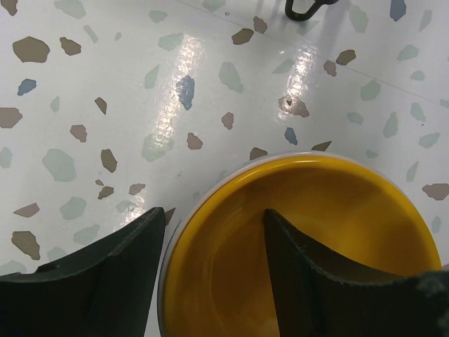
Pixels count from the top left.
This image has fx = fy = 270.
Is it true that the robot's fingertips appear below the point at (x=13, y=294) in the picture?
Nope.
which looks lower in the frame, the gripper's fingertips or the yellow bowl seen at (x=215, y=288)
The yellow bowl seen at (x=215, y=288).
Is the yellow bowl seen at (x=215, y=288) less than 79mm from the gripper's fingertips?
Yep.
